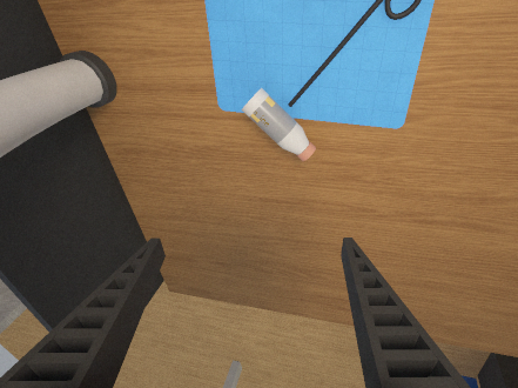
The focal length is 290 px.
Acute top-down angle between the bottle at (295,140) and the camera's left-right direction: 39°
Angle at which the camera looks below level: 48°
